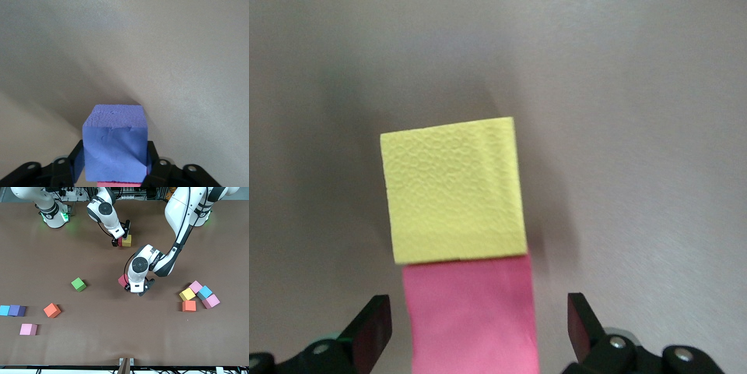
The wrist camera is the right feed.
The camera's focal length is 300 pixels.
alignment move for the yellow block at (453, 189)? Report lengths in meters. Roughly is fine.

left 0.01 / up 0.06

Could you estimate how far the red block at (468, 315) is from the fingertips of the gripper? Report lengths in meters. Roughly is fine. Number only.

0.03

